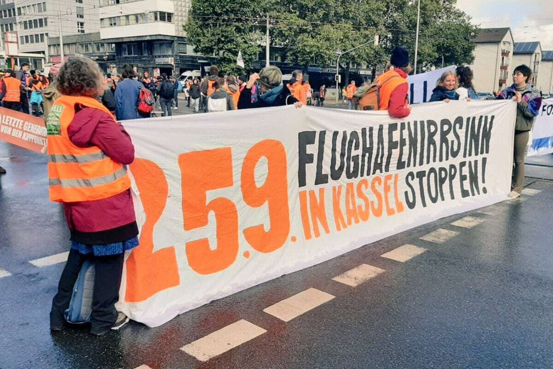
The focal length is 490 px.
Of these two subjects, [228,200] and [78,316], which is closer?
[78,316]

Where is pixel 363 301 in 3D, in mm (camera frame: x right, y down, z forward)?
(690, 928, 3898)

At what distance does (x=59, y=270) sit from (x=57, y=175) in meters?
1.70

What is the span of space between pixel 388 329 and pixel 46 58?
82113 mm

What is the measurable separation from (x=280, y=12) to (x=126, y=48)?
2150 cm

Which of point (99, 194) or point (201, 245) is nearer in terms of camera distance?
point (99, 194)

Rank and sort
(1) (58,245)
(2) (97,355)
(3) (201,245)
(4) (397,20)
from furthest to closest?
(4) (397,20) > (1) (58,245) > (3) (201,245) > (2) (97,355)

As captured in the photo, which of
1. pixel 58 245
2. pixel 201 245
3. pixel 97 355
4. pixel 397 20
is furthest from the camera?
pixel 397 20

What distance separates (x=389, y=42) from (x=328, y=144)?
192 feet

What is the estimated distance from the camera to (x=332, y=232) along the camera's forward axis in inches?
198

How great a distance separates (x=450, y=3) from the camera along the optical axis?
203 feet

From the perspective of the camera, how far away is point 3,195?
745 centimetres

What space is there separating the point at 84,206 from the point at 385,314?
2274 millimetres

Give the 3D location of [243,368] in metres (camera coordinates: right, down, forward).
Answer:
(-0.20, 1.10, 2.94)

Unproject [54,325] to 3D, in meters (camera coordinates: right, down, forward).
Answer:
(-1.53, 0.97, 3.38)

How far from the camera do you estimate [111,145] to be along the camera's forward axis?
122 inches

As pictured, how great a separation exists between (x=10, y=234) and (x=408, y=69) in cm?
503

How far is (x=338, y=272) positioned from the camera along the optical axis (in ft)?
14.8

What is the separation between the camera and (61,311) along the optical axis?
3396 millimetres

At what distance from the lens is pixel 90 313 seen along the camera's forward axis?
134 inches

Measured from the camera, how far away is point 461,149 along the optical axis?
669 cm

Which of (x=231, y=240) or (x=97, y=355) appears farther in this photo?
(x=231, y=240)

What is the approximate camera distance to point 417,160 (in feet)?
19.8
